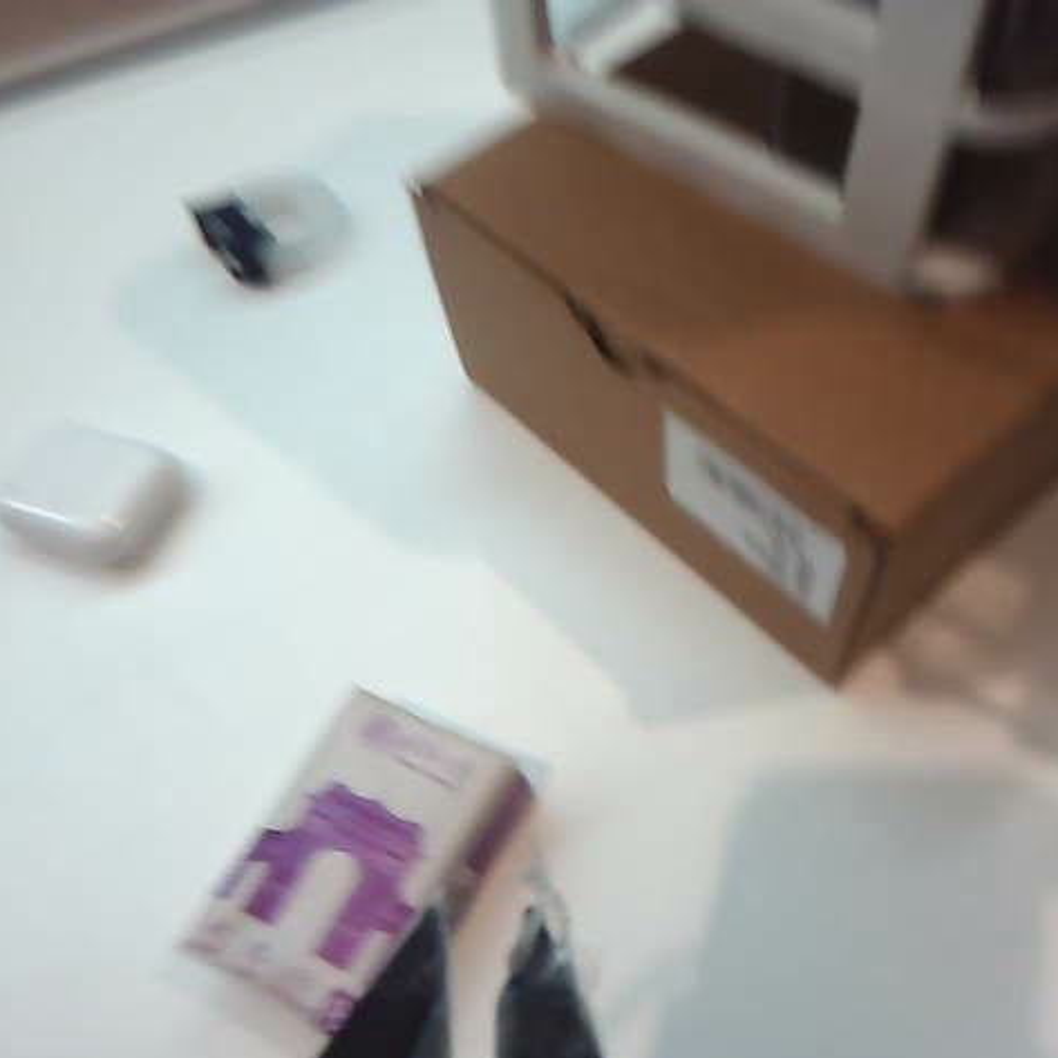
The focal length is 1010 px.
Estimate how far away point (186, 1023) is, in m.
0.259
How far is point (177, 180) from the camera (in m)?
0.435
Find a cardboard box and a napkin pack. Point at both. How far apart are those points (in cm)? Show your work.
Cardboard box: at (748, 405), depth: about 23.6 cm
Napkin pack: at (354, 853), depth: about 24.7 cm
Difference in the image plane: about 14.3 cm
Depth difference = 24.7 - 23.6 = 1.1 cm
Total distance = sqrt(difference in the image plane^2 + depth difference^2) = sqrt(14.3^2 + 1.1^2) = 14.3 cm
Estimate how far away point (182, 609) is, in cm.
32.3
